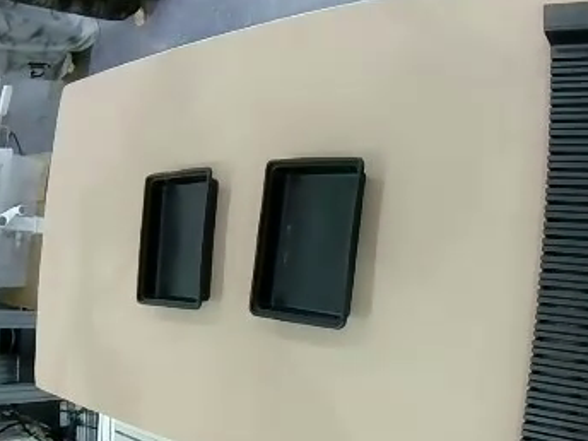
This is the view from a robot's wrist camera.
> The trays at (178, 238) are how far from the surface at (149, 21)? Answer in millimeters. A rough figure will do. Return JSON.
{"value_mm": 1918}
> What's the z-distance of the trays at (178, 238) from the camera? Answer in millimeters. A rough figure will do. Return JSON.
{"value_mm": 878}
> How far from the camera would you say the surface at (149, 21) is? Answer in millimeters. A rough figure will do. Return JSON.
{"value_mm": 2514}
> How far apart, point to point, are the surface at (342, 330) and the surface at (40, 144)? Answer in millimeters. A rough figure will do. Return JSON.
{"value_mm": 2941}
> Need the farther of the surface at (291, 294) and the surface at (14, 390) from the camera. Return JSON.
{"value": "surface at (14, 390)"}
